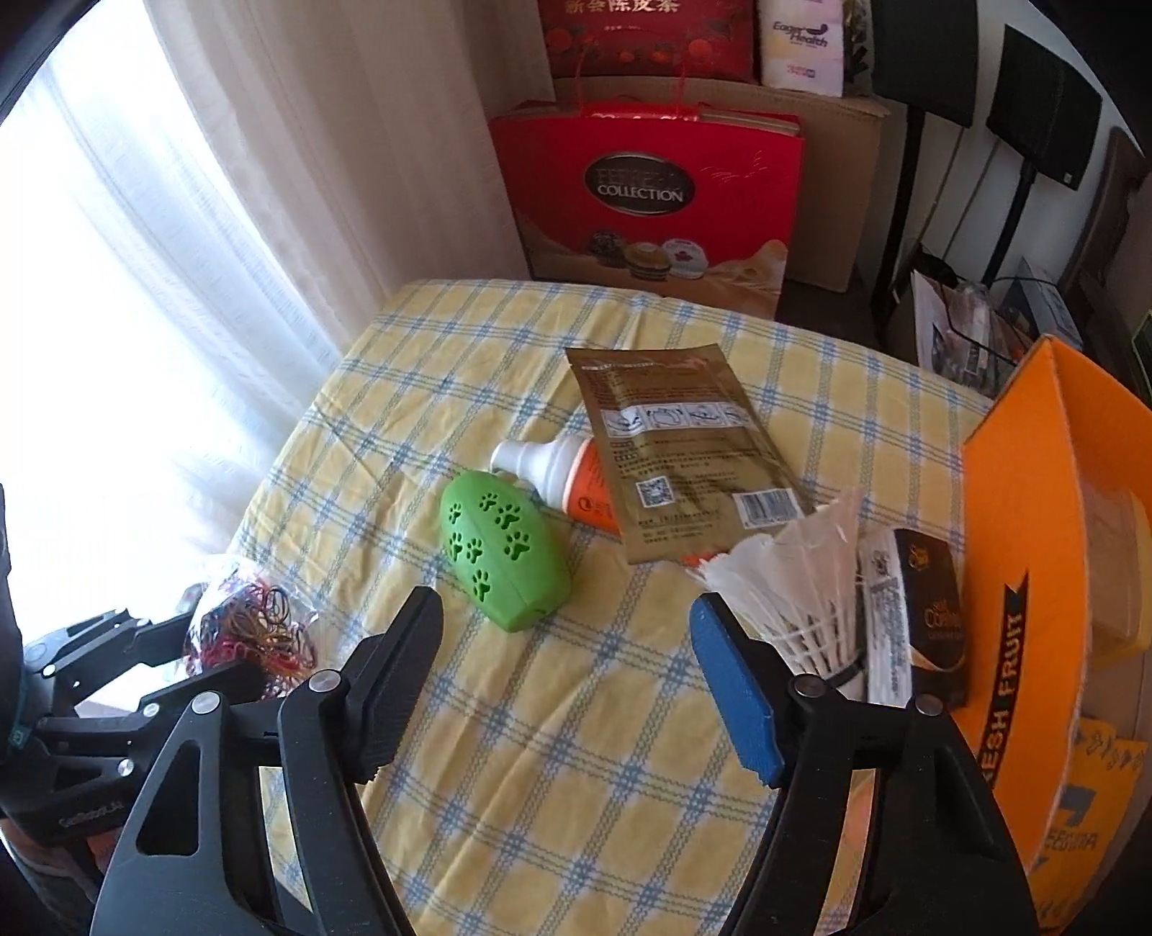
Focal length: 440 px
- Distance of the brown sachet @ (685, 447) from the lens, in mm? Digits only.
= 172
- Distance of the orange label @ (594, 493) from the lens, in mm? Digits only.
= 167
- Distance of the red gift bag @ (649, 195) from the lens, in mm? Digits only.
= 379
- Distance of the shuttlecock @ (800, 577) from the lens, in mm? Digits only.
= 120
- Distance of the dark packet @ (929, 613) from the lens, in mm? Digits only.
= 110
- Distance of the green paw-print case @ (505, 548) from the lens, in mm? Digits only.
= 166
